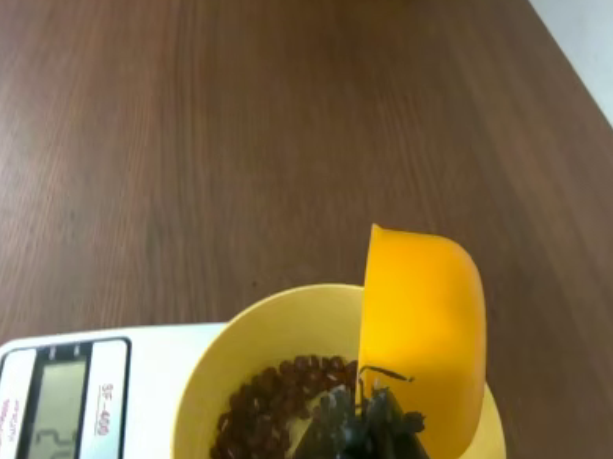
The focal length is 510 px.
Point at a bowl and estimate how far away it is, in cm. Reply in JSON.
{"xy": [302, 321], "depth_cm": 22.1}
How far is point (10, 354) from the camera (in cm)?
23.3
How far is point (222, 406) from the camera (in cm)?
20.2
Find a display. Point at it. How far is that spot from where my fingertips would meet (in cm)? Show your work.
Where the fingertips would meet: pixel (365, 414), depth ~ 9.5 cm
Display: pixel (58, 409), depth ~ 22.2 cm
Forward = object depth - fingertip depth = 22.2 - 9.5 = 12.7 cm
Right of the fingertips ~ -13.5 cm
Down from the fingertips ~ 4.5 cm
Distance = sqrt(forward**2 + right**2 + down**2) = sqrt(12.7**2 + (-13.5)**2 + 4.5**2) = 19.1 cm
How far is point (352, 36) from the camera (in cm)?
50.0
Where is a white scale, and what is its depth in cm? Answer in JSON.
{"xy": [68, 440], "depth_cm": 21.4}
